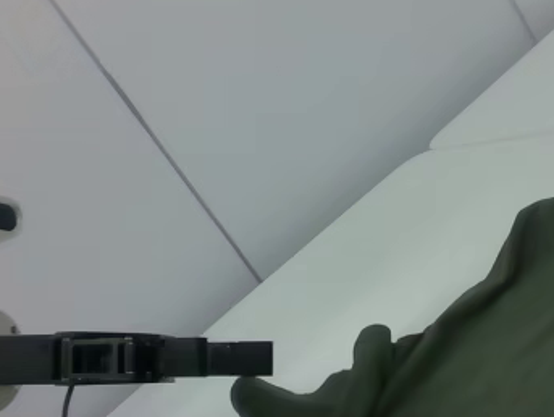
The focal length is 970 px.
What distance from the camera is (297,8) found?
0.955 metres

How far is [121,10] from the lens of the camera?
0.897 m

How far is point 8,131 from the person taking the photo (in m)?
0.869

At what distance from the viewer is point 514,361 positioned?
481 mm

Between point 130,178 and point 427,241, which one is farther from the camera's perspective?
point 130,178

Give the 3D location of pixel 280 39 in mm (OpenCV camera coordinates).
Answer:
(3, -161, 949)

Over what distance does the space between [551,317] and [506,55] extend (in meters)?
0.592

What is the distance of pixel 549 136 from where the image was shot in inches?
29.74

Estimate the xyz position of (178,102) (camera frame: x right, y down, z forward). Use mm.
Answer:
(-91, -98, 919)

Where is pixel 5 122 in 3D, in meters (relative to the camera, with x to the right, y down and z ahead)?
(-0.234, -0.074, 0.868)

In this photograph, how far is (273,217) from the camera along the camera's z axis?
954 millimetres

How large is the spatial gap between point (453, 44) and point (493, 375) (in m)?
0.597

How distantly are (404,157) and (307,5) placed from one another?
17.9 cm

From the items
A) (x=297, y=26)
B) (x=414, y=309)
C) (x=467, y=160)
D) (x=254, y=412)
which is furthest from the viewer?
(x=297, y=26)

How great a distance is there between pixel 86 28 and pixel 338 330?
379mm

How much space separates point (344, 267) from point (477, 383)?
1.070ft

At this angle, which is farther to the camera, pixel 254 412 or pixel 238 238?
pixel 238 238

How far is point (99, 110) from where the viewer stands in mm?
895

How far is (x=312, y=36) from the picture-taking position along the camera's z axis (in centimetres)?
96.1

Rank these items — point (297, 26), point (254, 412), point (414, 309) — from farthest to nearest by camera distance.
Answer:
point (297, 26) → point (414, 309) → point (254, 412)

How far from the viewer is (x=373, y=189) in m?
0.949

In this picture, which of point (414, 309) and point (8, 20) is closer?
point (414, 309)

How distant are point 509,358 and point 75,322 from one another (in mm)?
507
